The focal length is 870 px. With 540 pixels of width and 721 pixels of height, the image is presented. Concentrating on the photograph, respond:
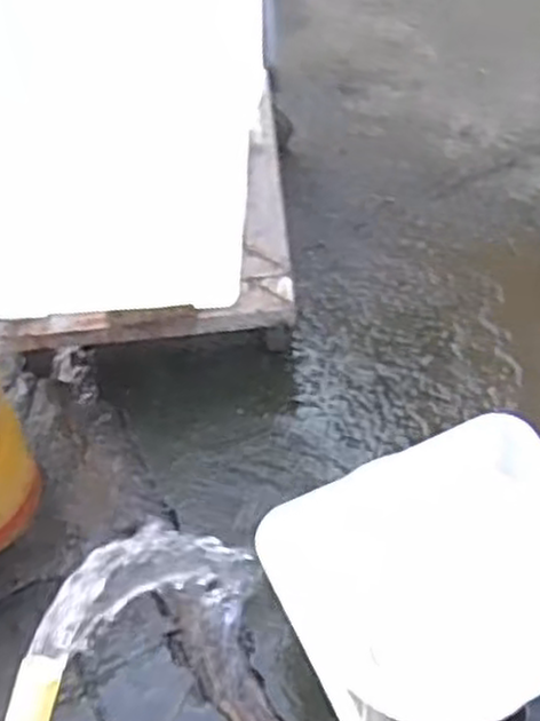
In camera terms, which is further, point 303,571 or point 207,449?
point 207,449

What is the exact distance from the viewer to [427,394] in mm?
1437

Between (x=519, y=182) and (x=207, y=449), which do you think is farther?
(x=519, y=182)

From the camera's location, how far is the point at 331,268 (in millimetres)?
1588

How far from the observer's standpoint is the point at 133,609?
49.61 inches

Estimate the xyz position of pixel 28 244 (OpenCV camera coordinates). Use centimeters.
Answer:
(-35.4, -16.7, 131.2)

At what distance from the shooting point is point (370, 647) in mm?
1062

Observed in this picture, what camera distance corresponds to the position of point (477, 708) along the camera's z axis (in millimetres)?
1010

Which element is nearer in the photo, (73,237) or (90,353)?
(73,237)

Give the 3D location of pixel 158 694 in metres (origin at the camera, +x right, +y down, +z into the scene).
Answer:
(-0.158, 0.471, 1.197)

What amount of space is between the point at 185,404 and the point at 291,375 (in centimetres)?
18.2

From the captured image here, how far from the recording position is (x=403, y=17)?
1902 mm

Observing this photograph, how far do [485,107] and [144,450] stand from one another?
95.3cm

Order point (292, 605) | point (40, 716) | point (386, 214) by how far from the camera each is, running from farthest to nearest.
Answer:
point (386, 214), point (292, 605), point (40, 716)

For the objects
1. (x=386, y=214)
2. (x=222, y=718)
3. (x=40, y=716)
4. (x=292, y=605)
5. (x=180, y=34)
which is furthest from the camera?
(x=386, y=214)

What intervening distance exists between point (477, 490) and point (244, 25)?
2.452 feet

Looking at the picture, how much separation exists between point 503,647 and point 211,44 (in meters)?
0.93

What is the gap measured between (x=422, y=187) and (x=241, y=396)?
1.812ft

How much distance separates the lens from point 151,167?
1337 mm

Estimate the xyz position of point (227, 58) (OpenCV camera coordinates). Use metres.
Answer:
(-0.061, -0.437, 1.327)

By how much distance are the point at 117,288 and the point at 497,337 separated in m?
0.64

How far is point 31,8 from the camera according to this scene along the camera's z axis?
1259mm

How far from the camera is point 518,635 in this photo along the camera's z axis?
3.353 feet
